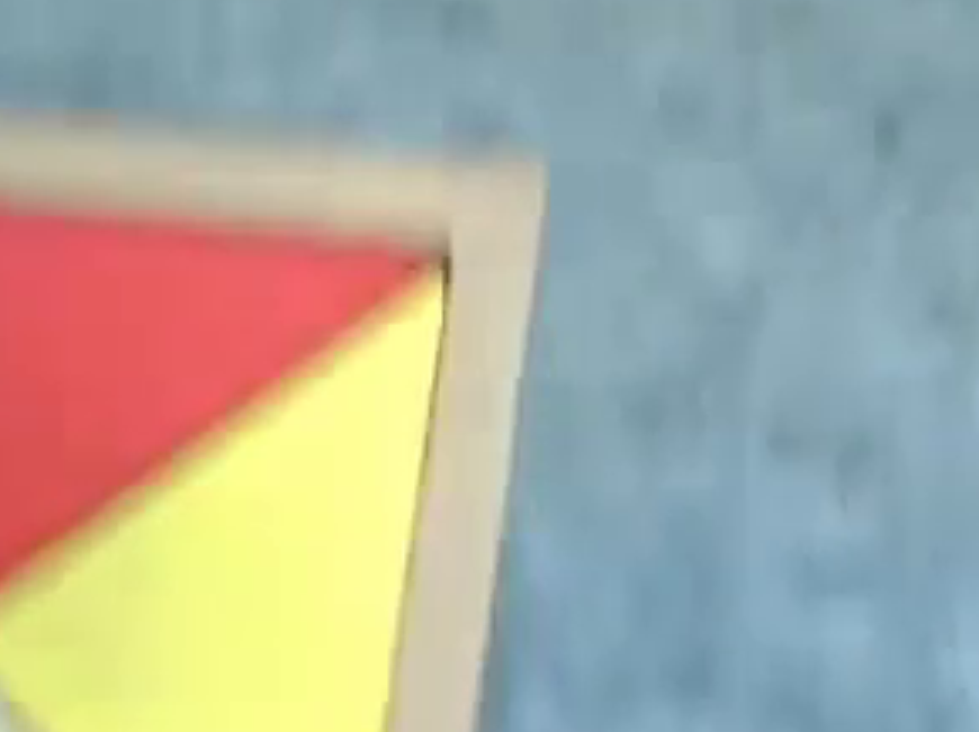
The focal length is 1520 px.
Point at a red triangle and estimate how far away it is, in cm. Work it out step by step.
Location: (5, 366)
Opposite edges: (7, 572), (41, 213)
Size in the image = √((41 − 7)² + (572 − 213)²) = 361 px
Physical size ≈ 4.3 cm
Distance from the camera = focal length × physical size / size in the image = 1520 × 4.3 / 361 = 18.1 cm
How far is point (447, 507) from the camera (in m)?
0.175
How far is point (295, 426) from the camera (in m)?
0.178
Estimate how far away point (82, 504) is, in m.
0.179
